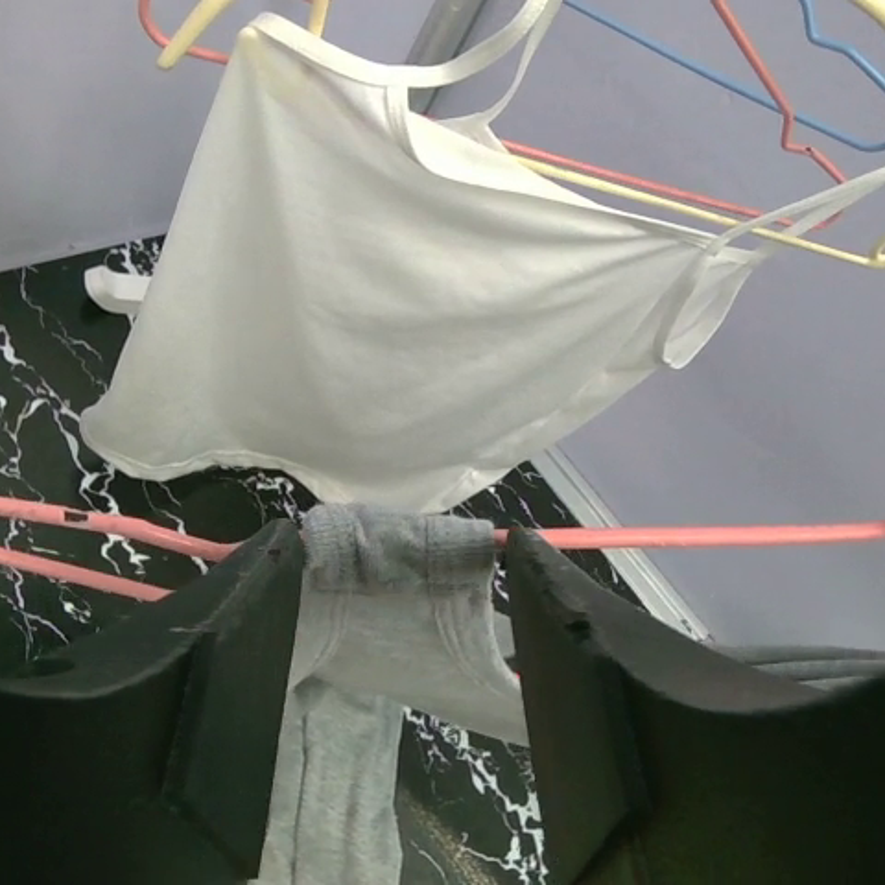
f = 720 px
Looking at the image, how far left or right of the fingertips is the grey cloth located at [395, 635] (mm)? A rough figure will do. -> 3 millimeters left.
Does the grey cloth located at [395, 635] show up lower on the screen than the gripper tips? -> Yes.
